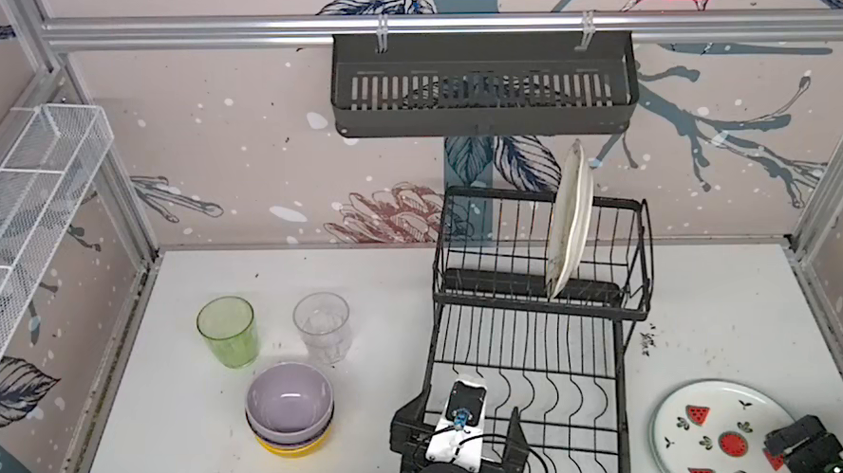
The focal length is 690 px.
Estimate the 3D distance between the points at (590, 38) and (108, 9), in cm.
65.4
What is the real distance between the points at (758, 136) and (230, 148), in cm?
85.2
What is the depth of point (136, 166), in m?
1.15
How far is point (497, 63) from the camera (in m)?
0.96
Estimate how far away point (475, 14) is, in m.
0.96
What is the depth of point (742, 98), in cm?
106.4
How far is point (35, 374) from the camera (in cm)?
96.2
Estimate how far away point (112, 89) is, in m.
1.04
